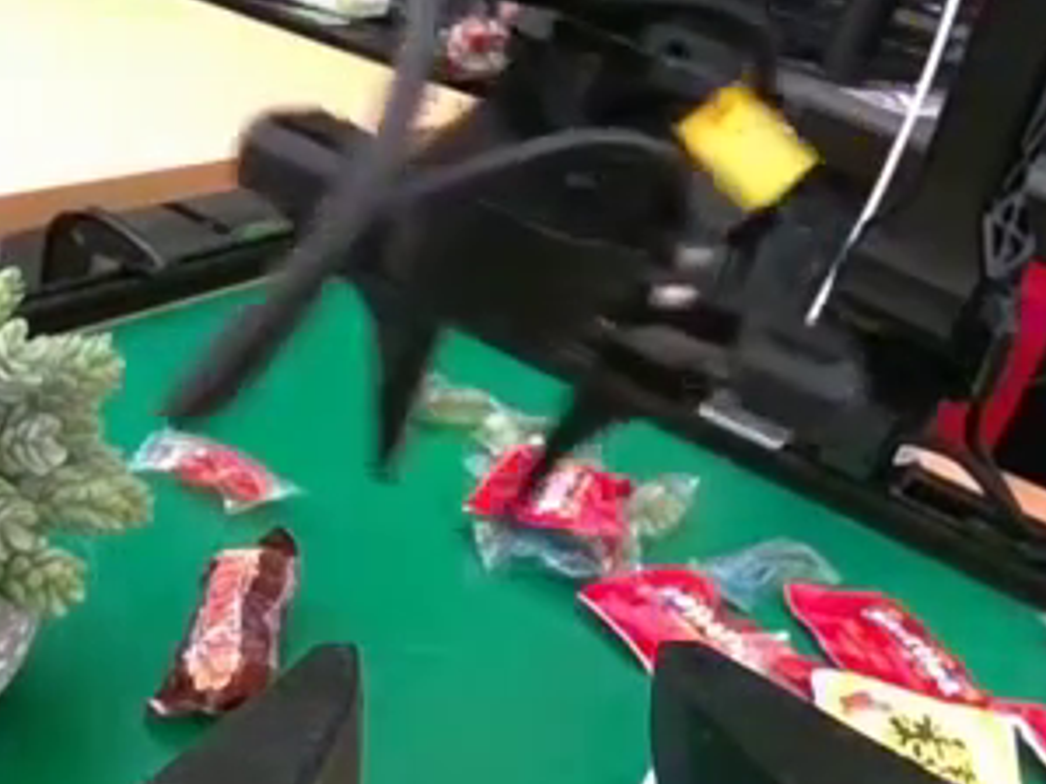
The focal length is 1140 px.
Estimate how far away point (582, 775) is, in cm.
40.0
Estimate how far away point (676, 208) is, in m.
0.26
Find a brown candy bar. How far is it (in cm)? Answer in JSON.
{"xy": [229, 656], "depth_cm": 38.8}
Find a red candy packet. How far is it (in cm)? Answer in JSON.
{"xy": [655, 607], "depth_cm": 48.9}
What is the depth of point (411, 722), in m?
0.40
